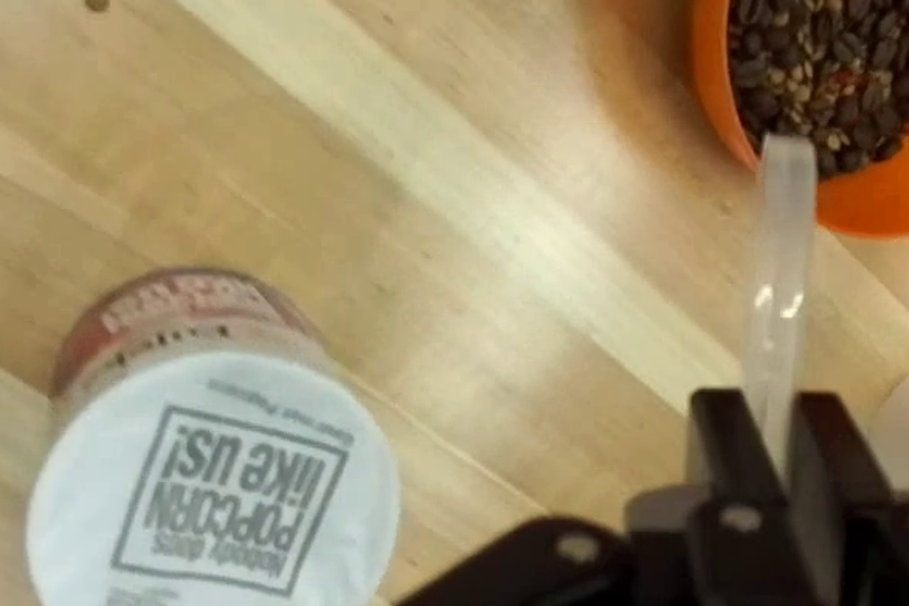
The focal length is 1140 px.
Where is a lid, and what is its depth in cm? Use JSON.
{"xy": [214, 495], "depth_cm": 23.9}
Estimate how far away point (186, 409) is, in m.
0.23
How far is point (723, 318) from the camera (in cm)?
37.6
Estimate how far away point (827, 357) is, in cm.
39.6
